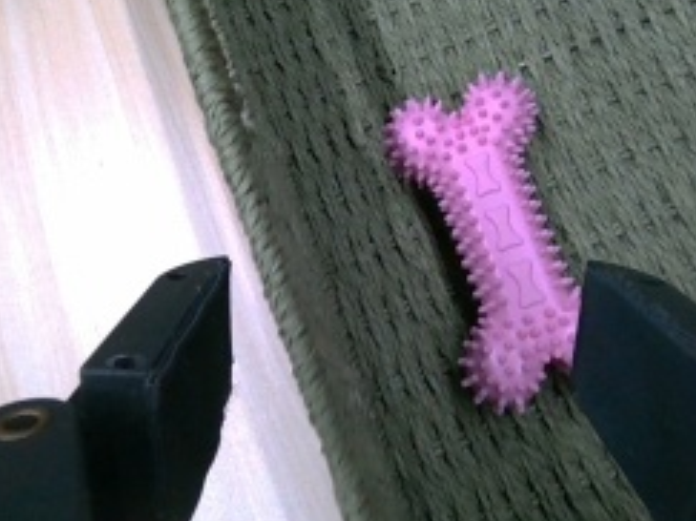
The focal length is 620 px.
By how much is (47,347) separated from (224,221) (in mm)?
93

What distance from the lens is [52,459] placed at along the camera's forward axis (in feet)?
0.200

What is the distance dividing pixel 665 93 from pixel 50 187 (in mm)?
266

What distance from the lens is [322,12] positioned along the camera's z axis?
0.895ft

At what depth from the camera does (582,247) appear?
23.8 cm

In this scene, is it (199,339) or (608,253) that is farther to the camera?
(608,253)

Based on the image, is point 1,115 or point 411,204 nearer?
point 411,204

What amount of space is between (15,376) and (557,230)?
0.231m

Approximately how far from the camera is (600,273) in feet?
0.309

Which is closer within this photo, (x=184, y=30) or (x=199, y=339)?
(x=199, y=339)

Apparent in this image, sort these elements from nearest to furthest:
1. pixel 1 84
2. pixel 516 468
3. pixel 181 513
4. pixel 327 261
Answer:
1. pixel 181 513
2. pixel 516 468
3. pixel 327 261
4. pixel 1 84

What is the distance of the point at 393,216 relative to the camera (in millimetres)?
249

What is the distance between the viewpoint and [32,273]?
10.70 inches

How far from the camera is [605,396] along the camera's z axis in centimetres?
9.2

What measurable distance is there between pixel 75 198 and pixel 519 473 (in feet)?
0.713

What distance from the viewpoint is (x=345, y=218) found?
252mm

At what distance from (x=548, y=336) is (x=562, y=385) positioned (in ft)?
0.107

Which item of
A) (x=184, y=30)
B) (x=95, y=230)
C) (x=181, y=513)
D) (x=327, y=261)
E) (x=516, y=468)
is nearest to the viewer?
(x=181, y=513)

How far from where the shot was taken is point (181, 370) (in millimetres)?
76

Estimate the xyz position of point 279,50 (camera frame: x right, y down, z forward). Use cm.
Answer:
(-3.0, -9.2, 27.1)

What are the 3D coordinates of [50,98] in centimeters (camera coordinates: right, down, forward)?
(-14.0, -7.6, 28.9)

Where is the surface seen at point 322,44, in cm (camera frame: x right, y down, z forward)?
(-1.1, -9.4, 27.0)

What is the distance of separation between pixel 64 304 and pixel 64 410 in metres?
0.219
